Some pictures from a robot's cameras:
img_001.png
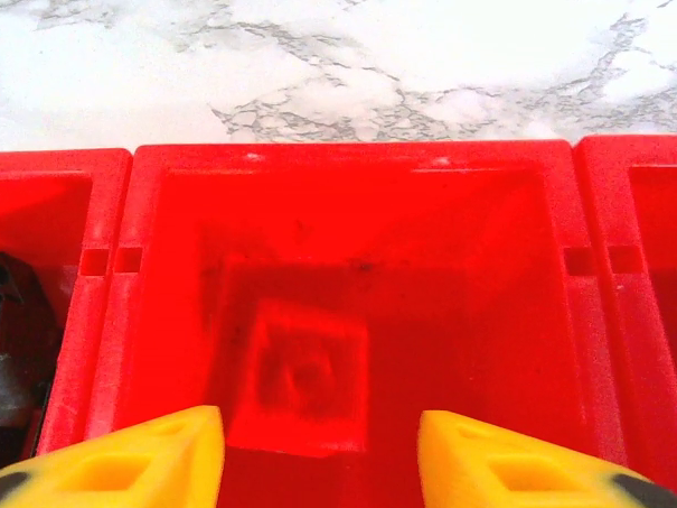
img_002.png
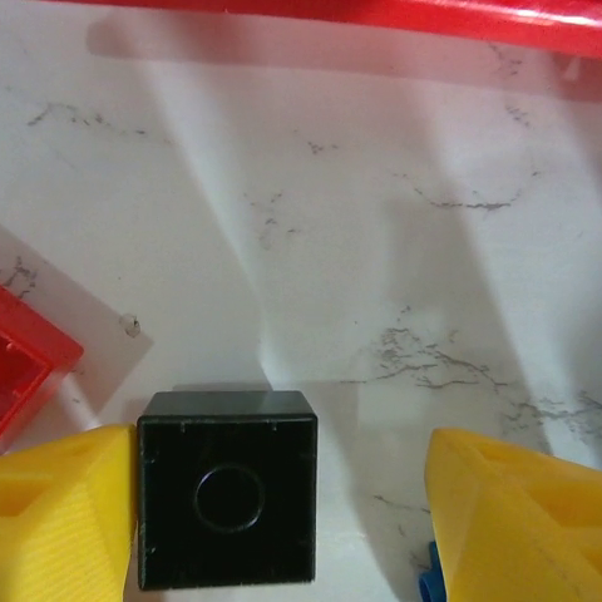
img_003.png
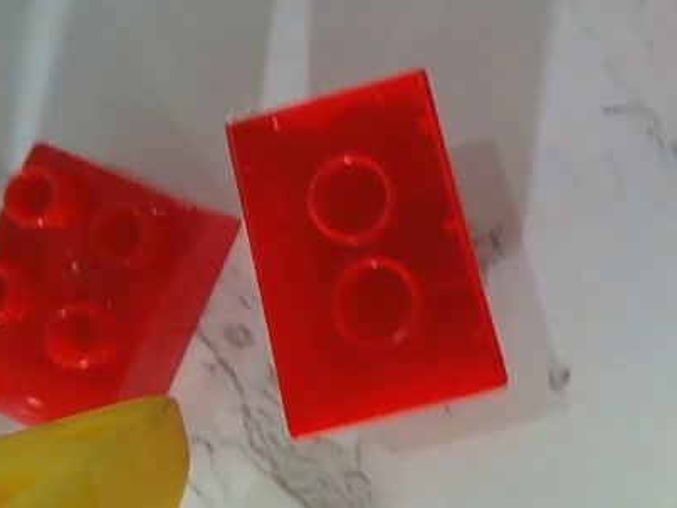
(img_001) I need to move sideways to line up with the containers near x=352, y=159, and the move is 0.3 inches to the right.
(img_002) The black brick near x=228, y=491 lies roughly 0.6 inches from the fingertips.
